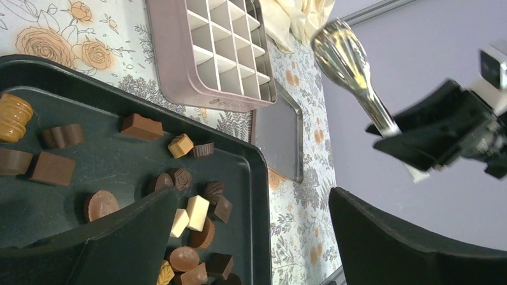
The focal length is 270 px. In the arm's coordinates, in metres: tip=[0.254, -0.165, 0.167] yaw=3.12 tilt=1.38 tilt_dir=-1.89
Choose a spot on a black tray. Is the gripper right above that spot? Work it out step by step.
Black tray: at (33, 210)
Spot straight below the gripper: (99, 213)
Error right in the image: about -0.047 m
Error up in the image: about -0.003 m
Image right, in the arm's axes = (cos(yaw), sin(yaw)) = (cos(3.12), sin(3.12)) = (-1.000, 0.022)
Image up, in the arm's axes = (-sin(yaw), cos(yaw)) = (-0.022, -1.000)
Move = error right * image right + error up * image up = -0.047 * (-1.000, 0.022) + (-0.003) * (-0.022, -1.000) = (0.047, 0.002) m
Goal = tip + move = (0.254, -0.165) + (0.047, 0.002) = (0.301, -0.163) m
Length of the move = sqrt(0.047^2 + 0.002^2) = 0.047 m
Lined up (within 0.02 m)? 0.047 >= 0.02, so no
